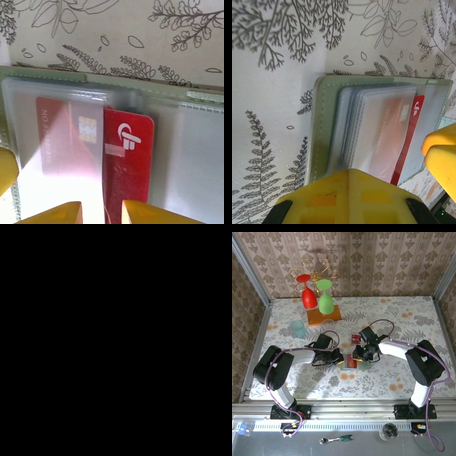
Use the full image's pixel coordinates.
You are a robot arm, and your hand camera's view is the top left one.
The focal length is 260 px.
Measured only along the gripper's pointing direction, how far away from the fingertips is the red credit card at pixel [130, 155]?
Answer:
0.014 m.
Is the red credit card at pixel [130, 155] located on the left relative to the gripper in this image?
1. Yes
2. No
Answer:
2. No
